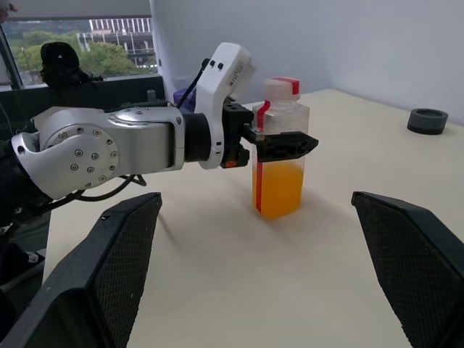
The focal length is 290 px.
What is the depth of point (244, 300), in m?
0.251
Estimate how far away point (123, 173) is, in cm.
24.4
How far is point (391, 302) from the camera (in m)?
0.080
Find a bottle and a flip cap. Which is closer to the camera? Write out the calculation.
Bottle: pixel (278, 180), depth ≈ 32.3 cm
Flip cap: pixel (280, 88), depth ≈ 27.6 cm
Compare the depths: 27.6 < 32.3
Closer: flip cap
